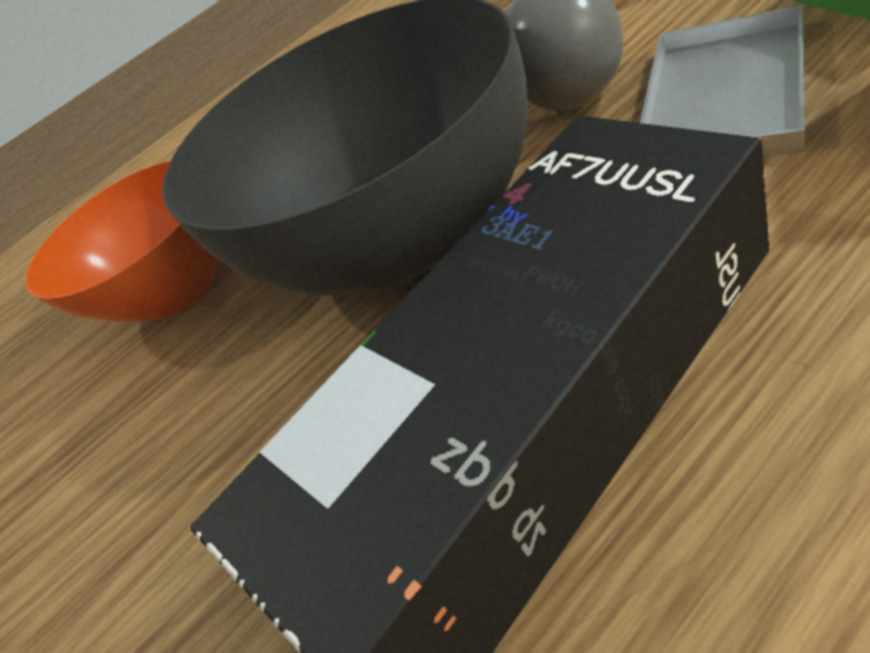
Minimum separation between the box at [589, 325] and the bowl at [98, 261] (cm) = 13.9
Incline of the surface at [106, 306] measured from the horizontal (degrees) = 69
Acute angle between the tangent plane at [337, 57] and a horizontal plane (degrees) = 86
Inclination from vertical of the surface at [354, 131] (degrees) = 37
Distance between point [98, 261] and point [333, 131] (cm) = 13.8
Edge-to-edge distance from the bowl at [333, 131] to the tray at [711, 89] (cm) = 4.4
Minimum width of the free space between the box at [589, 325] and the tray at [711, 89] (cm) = 2.6
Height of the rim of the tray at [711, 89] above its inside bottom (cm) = 0.8
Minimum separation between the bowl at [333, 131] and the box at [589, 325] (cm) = 1.4
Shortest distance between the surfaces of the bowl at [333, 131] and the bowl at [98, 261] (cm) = 0.8
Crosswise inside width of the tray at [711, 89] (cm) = 5.9
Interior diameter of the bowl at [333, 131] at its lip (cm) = 14.5
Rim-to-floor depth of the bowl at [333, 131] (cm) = 5.9
